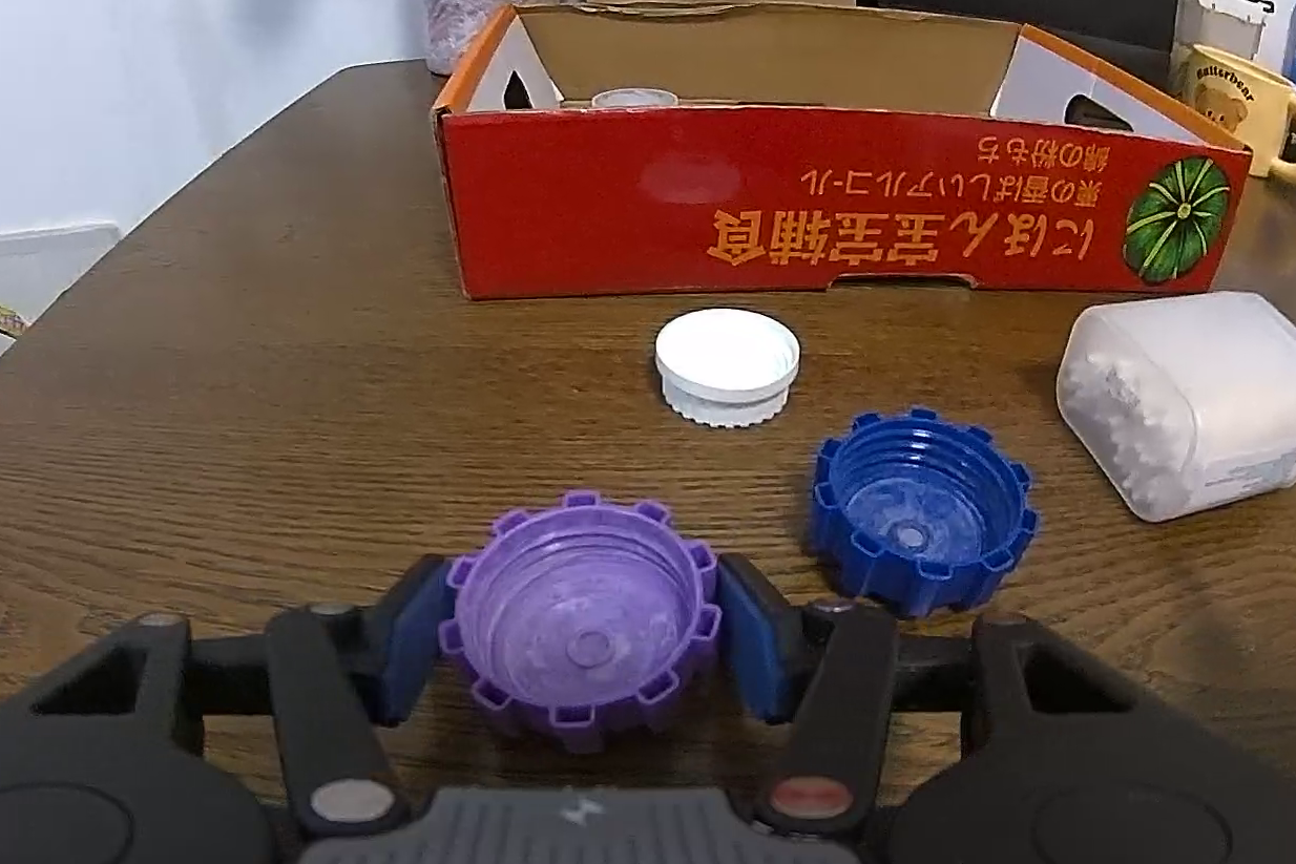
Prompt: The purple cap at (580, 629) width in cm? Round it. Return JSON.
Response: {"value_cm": 5}

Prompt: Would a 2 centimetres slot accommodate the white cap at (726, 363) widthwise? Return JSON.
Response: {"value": false}

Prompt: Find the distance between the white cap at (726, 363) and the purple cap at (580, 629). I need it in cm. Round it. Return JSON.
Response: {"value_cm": 10}

